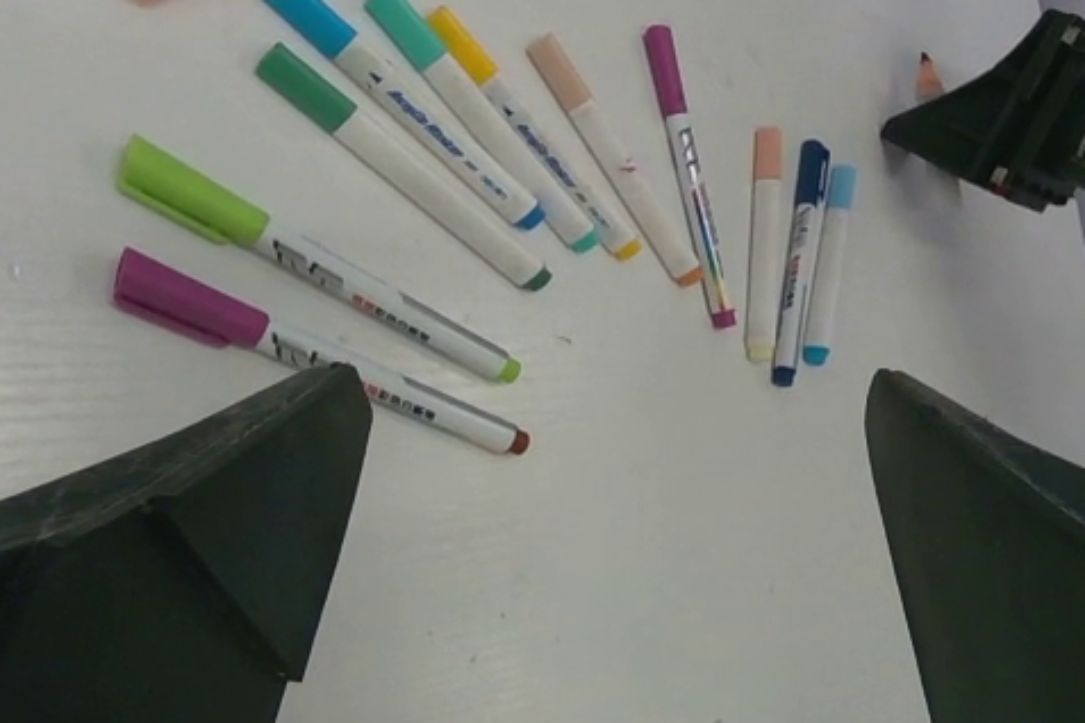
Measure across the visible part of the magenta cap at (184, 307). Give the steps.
Real size ≈ 4.0 cm
Opposite edges: (117, 274), (256, 342)
Apparent size = √((256 − 117)² + (342 − 274)²) = 155 px
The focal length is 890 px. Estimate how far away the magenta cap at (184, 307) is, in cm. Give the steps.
Distance from the camera = focal length × real size ÷ apparent size = 890 × 4.0 ÷ 155 = 23.0 cm
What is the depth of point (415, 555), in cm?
28.3
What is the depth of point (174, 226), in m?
0.250
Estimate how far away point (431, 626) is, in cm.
28.2
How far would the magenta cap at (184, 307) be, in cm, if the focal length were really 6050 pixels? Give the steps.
Distance from the camera = focal length × real size ÷ apparent size = 6050 × 4.0 ÷ 155 = 156.1 cm
